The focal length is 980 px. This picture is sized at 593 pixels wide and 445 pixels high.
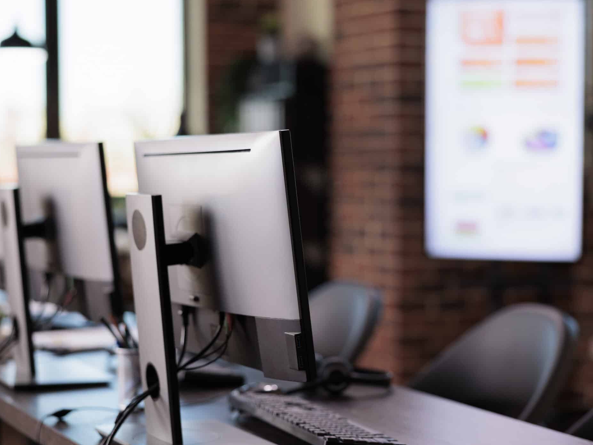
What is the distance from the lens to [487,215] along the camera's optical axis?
14.5 ft

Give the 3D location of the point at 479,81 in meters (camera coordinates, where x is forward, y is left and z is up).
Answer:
(4.39, -0.82, 0.63)

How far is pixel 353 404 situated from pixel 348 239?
301 centimetres

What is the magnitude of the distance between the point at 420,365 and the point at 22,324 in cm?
278

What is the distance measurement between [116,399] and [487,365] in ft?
3.21

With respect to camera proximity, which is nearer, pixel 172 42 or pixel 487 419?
pixel 487 419

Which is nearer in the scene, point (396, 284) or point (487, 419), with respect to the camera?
point (487, 419)

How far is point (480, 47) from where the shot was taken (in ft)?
14.4

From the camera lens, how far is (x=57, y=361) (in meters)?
2.52

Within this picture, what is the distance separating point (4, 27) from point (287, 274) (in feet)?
16.0

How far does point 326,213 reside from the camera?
529 cm

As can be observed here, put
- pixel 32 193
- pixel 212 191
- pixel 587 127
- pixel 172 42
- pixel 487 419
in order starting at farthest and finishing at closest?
1. pixel 172 42
2. pixel 587 127
3. pixel 32 193
4. pixel 487 419
5. pixel 212 191

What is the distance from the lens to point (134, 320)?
327 centimetres

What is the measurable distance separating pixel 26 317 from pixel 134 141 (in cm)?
56

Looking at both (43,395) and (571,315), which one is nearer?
(43,395)

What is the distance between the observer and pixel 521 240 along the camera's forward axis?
4.39 m

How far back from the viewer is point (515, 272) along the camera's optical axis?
15.5 feet

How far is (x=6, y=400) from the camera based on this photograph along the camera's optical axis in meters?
2.09

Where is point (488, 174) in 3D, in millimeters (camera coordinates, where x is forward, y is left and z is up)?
(4389, -860, 214)

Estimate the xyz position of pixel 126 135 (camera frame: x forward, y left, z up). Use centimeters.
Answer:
(611, 107, 55)

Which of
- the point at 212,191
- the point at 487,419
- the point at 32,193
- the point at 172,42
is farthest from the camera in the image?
the point at 172,42

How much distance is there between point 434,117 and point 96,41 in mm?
2565

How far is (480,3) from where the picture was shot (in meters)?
4.39
